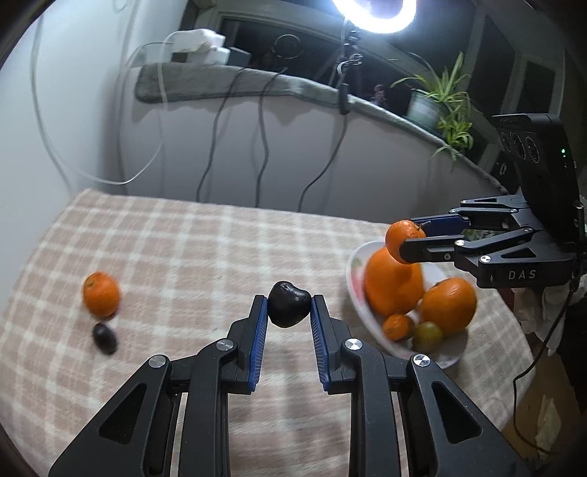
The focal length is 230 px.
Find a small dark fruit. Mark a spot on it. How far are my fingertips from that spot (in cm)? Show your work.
Where the fingertips would meet: at (288, 302), depth ≈ 13.1 cm
Small dark fruit: at (289, 304), depth ≈ 11.5 cm
Forward = object depth - fingertip depth = 11.5 - 13.1 = -1.6 cm
Right of the fingertips ≈ 0.0 cm
Down from the fingertips ≈ -0.3 cm
Total distance = √(forward² + right² + down²) = √((-1.6)² + 0.0² + (-0.3)²) = 1.6 cm
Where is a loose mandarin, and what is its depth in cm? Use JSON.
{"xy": [101, 299], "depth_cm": 13.3}
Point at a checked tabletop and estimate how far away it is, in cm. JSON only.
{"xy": [191, 249], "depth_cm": 23.0}
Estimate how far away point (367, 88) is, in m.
0.95
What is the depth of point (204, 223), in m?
0.27
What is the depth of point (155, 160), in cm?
40.2
